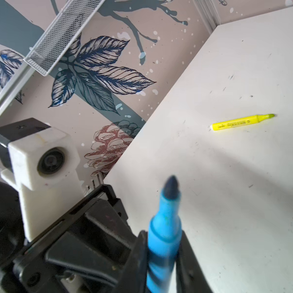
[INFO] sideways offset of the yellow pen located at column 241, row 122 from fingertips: 166 millimeters to the right.
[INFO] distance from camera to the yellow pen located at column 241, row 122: 337 millimeters.
